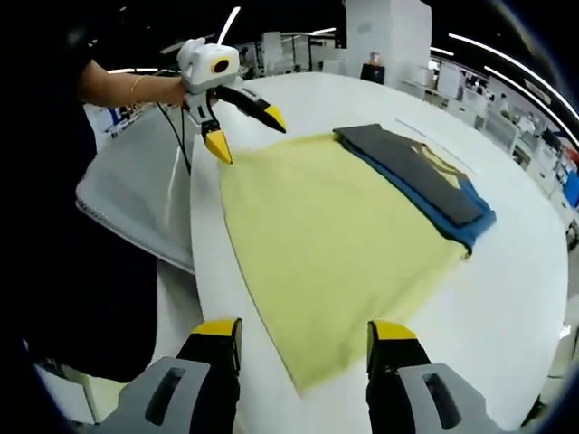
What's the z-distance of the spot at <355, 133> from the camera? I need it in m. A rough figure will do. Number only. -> 0.35
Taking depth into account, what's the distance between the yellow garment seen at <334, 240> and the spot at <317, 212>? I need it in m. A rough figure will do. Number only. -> 0.05
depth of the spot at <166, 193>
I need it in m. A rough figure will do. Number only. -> 0.26
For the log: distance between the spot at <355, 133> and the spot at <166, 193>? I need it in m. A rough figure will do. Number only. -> 0.38
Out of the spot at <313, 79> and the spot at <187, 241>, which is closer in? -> spot at <187, 241>
